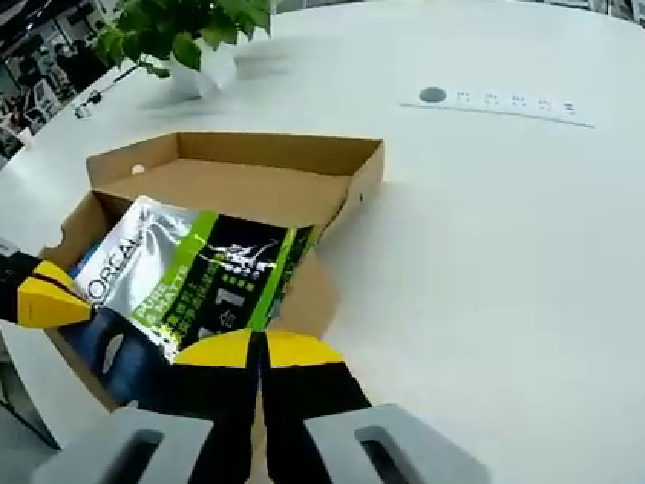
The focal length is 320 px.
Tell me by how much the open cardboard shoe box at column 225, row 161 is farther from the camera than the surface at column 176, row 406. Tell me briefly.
Roughly 323 millimetres.
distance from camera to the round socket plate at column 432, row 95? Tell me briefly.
About 404 millimetres from the camera.
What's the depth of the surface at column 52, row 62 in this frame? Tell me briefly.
3601 millimetres, roughly.
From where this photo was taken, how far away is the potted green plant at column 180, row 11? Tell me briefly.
415 millimetres from the camera.
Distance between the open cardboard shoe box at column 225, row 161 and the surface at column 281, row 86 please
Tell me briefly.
~235 millimetres
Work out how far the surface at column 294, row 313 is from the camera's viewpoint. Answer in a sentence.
That's 195 millimetres.
